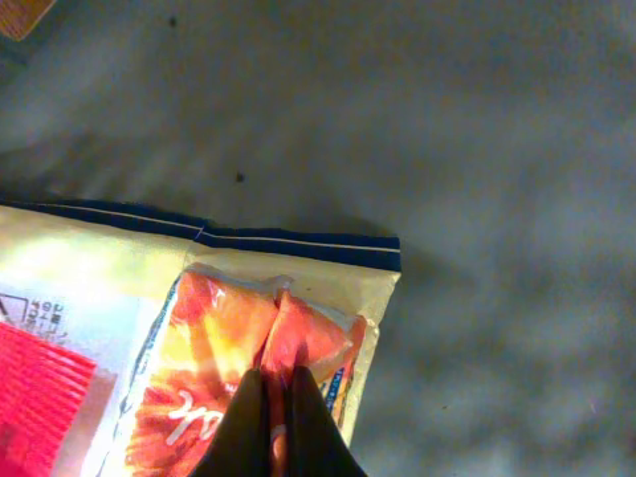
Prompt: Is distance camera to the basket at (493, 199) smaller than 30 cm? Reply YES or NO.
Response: YES.

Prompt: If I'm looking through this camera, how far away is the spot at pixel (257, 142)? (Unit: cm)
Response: Approx. 12.9 cm.

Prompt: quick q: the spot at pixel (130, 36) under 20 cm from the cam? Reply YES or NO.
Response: YES.

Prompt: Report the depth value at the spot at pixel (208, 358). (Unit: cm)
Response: Approx. 11.2 cm.

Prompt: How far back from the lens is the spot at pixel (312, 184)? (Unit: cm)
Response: Approx. 13.0 cm.

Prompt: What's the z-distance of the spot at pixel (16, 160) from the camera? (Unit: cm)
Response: Approx. 12.7 cm.

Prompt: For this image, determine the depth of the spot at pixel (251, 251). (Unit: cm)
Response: Approx. 12.8 cm.

